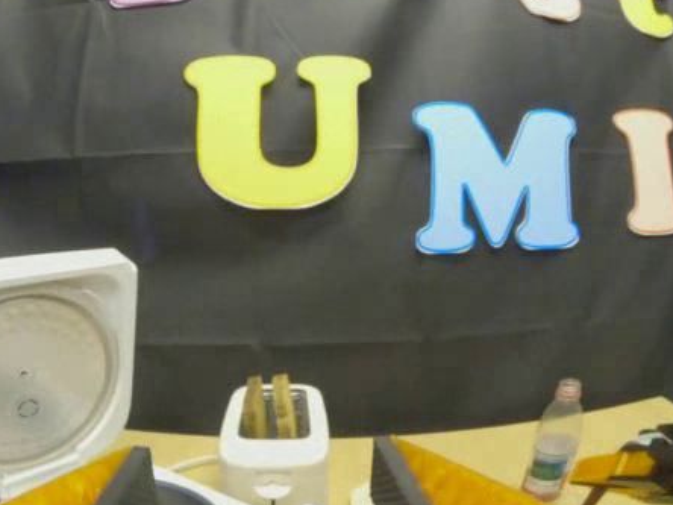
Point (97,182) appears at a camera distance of 34 inches.
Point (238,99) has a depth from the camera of 34 inches.
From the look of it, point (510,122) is 36 inches from the camera.
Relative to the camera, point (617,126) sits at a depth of 36 inches.
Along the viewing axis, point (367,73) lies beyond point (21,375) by 21 inches.
